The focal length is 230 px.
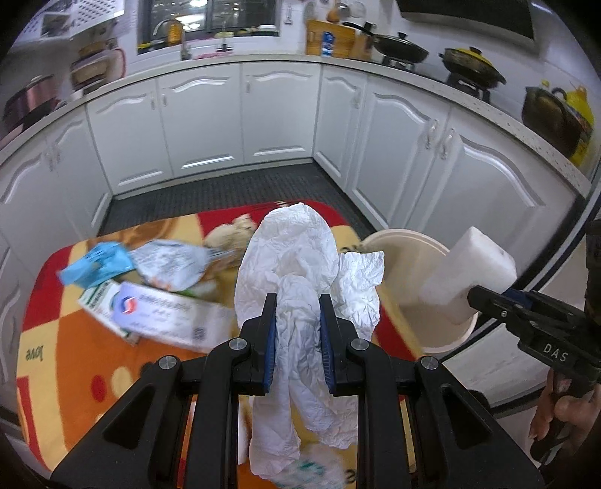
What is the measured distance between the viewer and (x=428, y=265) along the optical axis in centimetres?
46.5

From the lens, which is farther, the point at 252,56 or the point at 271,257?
the point at 252,56

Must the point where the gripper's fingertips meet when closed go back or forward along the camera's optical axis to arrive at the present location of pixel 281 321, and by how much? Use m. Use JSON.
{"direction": "back", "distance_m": 0.031}

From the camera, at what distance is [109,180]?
105.4 cm

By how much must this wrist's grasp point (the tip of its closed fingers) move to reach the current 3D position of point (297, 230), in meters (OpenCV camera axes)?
(0.000, -0.044, 0.001)

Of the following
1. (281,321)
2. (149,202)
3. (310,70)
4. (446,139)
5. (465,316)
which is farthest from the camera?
(149,202)

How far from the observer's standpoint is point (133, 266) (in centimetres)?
22.4

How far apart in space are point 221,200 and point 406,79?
1.066 metres

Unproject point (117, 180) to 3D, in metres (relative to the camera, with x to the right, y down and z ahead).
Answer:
(-1.126, -0.412, 1.087)

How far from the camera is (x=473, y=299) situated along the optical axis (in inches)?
5.46

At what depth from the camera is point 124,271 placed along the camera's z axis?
22.0 cm

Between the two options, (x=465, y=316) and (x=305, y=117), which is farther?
(x=305, y=117)

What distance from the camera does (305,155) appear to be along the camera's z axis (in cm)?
148.8

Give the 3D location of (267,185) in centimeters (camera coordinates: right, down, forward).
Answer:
(-17.8, -36.2, 133.9)

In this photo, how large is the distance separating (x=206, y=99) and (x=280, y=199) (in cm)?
70.9

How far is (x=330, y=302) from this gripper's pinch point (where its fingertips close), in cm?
3.1

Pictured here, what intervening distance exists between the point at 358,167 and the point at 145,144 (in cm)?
118.6

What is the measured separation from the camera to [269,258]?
0.128 meters

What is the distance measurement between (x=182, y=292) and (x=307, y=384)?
17.3 centimetres

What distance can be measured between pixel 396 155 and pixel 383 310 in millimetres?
746

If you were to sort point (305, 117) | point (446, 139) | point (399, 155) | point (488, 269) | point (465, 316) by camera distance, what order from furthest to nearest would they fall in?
point (305, 117) > point (399, 155) > point (446, 139) > point (465, 316) > point (488, 269)

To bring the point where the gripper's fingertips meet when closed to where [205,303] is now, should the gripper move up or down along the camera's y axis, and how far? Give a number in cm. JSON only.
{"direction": "down", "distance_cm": 2.1}

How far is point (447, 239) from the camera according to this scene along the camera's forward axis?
2.148 feet

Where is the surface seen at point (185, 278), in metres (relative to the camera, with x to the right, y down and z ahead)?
(-0.100, 0.029, 0.189)

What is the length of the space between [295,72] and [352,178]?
70.9 cm

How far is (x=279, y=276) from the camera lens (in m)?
0.118

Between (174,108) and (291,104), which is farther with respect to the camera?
(291,104)
